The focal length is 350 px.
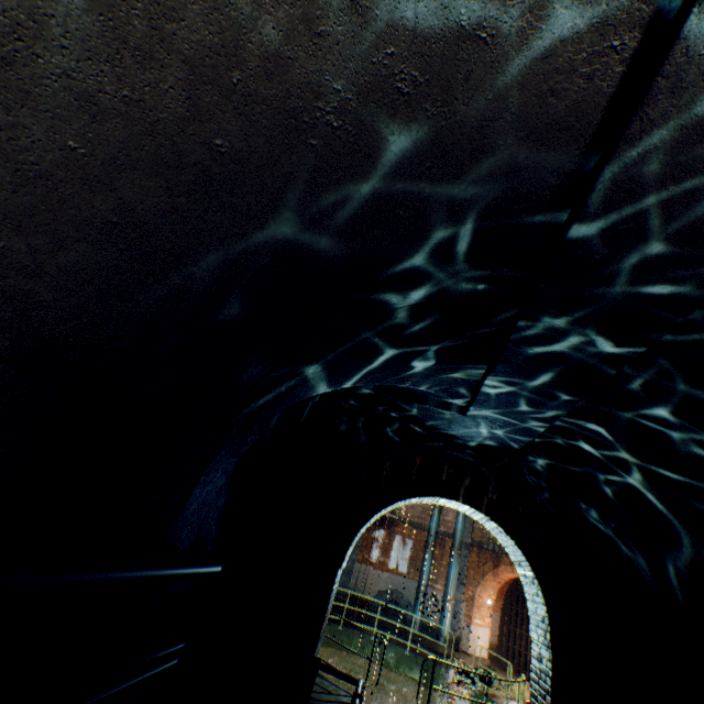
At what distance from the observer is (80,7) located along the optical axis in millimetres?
800

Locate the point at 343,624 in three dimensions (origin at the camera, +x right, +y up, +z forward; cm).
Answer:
(-34, -1112, 1438)

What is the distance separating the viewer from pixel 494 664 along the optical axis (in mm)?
16406

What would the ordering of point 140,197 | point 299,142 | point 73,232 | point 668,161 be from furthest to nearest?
point 668,161 → point 299,142 → point 140,197 → point 73,232

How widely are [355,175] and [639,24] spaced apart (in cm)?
106

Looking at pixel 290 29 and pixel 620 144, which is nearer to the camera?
pixel 290 29

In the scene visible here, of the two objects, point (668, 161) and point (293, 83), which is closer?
point (293, 83)

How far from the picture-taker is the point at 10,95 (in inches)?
32.0

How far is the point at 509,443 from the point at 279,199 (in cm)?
419

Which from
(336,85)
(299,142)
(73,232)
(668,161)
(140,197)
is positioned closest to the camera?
(73,232)

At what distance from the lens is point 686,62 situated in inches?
45.6

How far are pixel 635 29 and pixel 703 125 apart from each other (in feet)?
1.40

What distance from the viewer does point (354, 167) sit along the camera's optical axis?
1.47m

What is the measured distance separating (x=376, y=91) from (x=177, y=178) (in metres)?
0.76

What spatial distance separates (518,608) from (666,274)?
2172 cm

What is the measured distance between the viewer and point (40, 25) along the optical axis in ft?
2.56

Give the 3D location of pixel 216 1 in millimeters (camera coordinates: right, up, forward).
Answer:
(-354, 914, 918)

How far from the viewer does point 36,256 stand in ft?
3.36

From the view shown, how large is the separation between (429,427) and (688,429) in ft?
8.69

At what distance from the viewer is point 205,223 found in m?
1.33

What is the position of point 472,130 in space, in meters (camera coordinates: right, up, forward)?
(0.50, 0.92, 1.47)

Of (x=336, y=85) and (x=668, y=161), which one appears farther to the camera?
(x=668, y=161)

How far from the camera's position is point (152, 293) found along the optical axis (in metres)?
1.36
